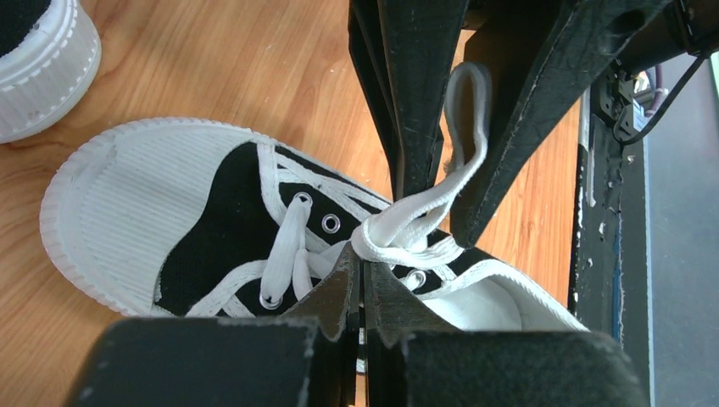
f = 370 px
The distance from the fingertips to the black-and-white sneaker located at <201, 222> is 2.5 in.
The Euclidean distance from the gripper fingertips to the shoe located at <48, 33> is 5.1 in.
